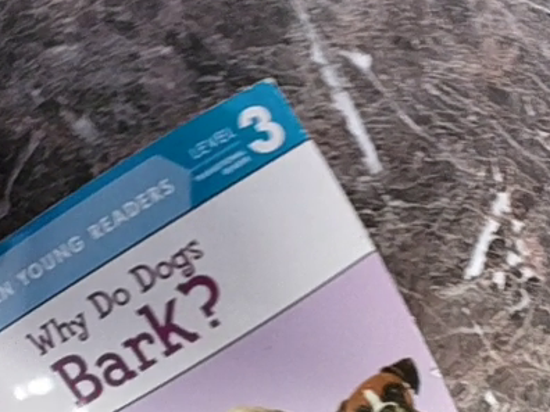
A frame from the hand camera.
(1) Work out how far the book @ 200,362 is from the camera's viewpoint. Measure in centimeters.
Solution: 13.6 centimeters
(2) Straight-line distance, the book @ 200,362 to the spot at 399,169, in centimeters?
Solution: 9.5 centimeters
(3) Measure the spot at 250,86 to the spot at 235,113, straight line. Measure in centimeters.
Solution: 2.0 centimeters
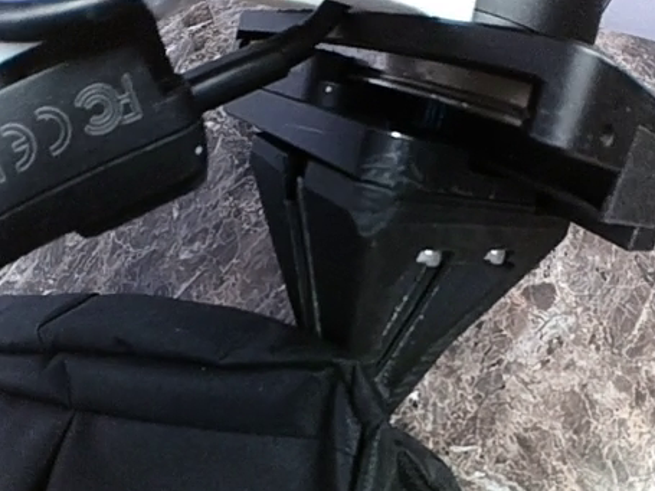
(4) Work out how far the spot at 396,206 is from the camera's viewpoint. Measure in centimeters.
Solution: 7.9 centimeters
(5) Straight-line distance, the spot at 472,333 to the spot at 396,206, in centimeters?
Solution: 15.6 centimeters
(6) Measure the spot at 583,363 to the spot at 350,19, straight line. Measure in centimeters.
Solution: 18.5 centimeters
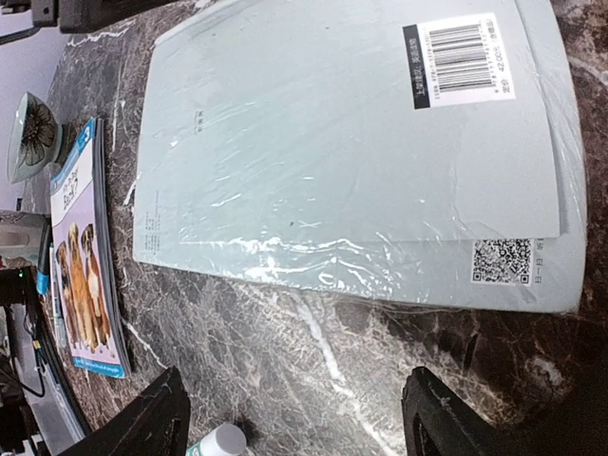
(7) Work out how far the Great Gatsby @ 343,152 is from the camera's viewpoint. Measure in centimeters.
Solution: 10.7 centimeters
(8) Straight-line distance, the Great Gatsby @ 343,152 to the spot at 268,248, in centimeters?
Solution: 4.6 centimeters
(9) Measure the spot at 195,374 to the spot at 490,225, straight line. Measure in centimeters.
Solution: 17.7 centimeters
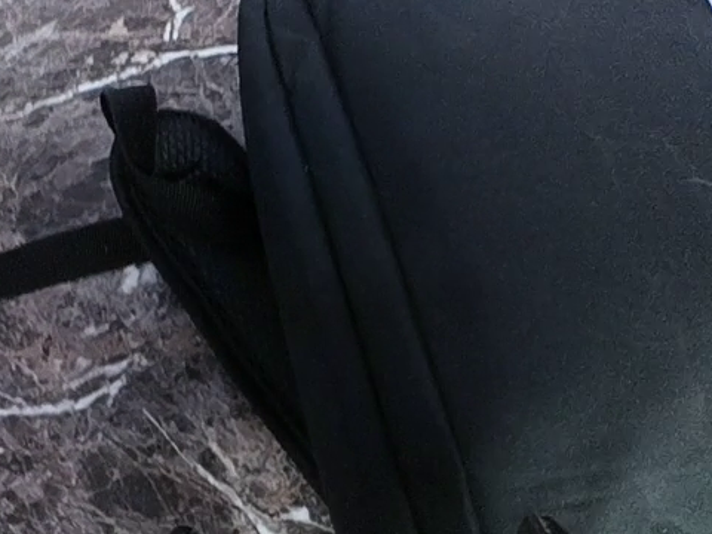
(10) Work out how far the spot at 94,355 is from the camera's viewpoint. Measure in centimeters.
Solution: 20.1 centimeters
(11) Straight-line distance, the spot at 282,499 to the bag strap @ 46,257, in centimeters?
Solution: 15.6 centimeters
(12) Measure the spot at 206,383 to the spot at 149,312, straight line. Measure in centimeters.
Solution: 4.1 centimeters
